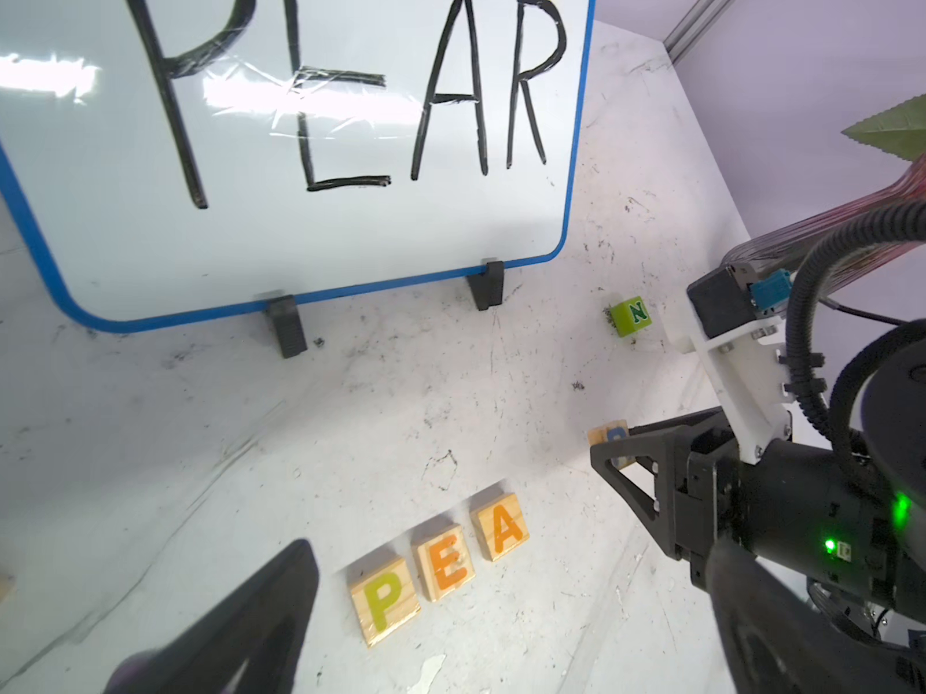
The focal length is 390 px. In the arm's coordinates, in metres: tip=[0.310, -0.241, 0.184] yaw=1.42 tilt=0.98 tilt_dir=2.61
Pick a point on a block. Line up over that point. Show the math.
Block: pixel (385, 601)
Going straight down, the gripper lands at: (380, 541)
Gap right in the image ≈ 0.003 m
Gap up in the image ≈ -0.027 m
Image right, in the arm's axes = (cos(yaw), sin(yaw)) = (cos(1.42), sin(1.42)) = (0.150, 0.989)
Image up, in the arm's axes = (-sin(yaw), cos(yaw)) = (-0.989, 0.150)
Move = gap right × image right + gap up × image up = 0.003 × (0.150, 0.989) + (-0.027) × (-0.989, 0.150) = (0.027, -0.001) m
Target = tip + move = (0.310, -0.241) + (0.027, -0.001) = (0.337, -0.242) m
Length of the move = √(0.027² + (-0.001)²) = 0.027 m
Lined up before moving (within 0.02 m)? 0.027 ≥ 0.02, so no
